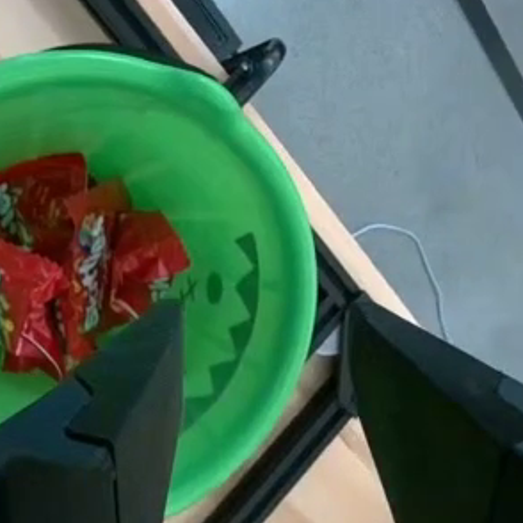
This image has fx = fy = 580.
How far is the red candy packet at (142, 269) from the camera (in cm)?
28.1
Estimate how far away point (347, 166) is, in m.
1.361
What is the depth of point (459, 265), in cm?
151.1
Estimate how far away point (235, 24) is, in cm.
123.0
